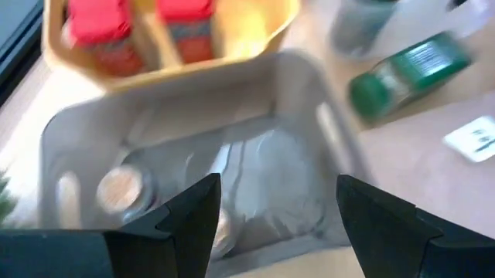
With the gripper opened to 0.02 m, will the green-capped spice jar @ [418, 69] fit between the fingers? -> nope
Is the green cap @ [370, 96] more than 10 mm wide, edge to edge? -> yep
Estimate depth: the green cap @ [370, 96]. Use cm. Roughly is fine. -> 22
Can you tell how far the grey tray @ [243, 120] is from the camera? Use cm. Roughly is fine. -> 25
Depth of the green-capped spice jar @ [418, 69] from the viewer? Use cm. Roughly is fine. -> 22
